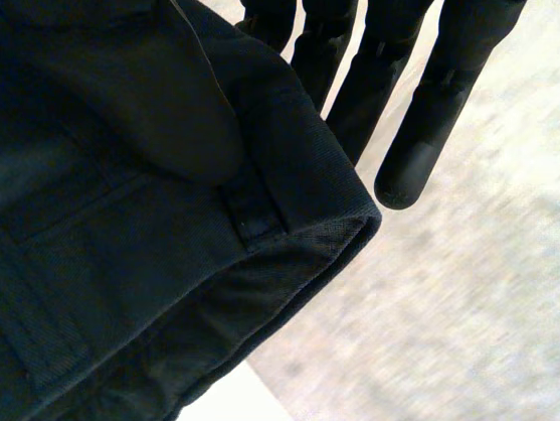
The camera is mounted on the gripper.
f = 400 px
- If I'm looking through this camera, how far away is the surface at 257,413?
- 65.8 cm.
- Checking: how far is the surface at 475,346 from my camera right now?
- 63.3 cm.
- camera to the surface at 445,154 distance pls
- 67.2 cm.
- Tell me the distance from the viewpoint to the surface at 537,297.
- 61.2 cm.
- What is the depth value of the surface at 441,276?
- 65.7 cm.
- For this image, determine the depth of the surface at 450,177.
- 66.7 cm.
- does the surface at 414,401 exceed 40 cm in distance from the camera
Reply YES or NO.
- YES.
